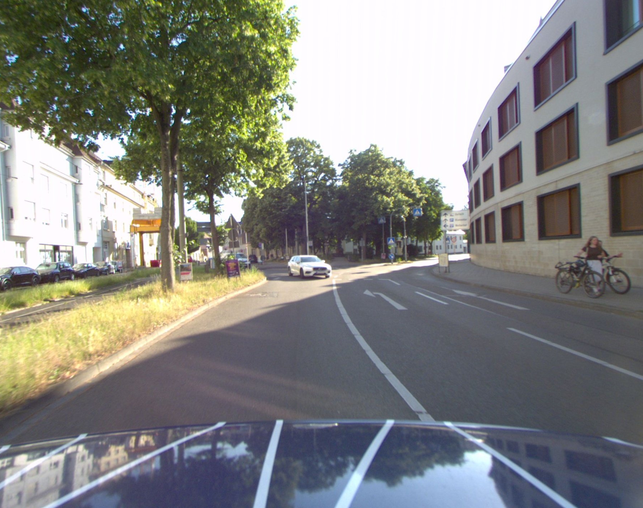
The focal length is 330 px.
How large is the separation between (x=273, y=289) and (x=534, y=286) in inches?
416

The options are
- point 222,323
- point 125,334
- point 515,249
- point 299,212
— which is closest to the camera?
point 125,334

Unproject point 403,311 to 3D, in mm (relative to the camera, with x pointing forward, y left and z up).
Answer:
(9596, -2198, -1624)

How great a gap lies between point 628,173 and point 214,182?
17429 millimetres

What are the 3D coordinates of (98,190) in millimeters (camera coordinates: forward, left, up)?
(38609, 28851, 8099)

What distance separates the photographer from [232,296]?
40.0ft

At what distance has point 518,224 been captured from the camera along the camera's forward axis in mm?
19441

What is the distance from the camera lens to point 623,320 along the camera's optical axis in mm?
8109

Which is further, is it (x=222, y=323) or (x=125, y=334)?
(x=222, y=323)

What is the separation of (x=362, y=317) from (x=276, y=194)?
32892 mm

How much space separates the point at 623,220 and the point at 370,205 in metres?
31.3

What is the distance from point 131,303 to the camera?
30.7 ft

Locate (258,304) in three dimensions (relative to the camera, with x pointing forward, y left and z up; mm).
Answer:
(10506, 2148, -1669)

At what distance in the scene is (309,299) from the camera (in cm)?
1186

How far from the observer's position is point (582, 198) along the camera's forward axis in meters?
13.5

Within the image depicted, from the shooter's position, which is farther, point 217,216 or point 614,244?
point 217,216

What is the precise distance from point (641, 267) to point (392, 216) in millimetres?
36263

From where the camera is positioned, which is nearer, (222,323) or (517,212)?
(222,323)

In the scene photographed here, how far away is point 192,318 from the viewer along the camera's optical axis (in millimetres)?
8132

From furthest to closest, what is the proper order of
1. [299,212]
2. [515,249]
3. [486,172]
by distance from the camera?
[299,212]
[486,172]
[515,249]

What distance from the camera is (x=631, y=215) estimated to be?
38.3 ft

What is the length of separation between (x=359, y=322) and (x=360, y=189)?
127ft

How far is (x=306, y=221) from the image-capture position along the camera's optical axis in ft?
138
